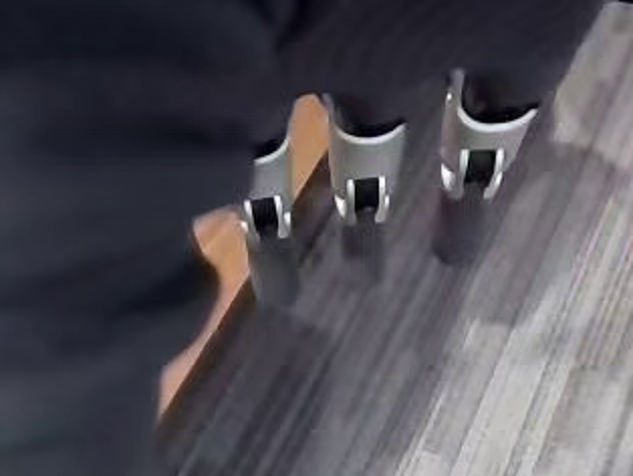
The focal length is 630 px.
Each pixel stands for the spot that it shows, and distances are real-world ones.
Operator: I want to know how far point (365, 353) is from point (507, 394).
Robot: About 148 mm
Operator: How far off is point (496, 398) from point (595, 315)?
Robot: About 141 mm
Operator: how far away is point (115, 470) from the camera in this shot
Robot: About 70 mm
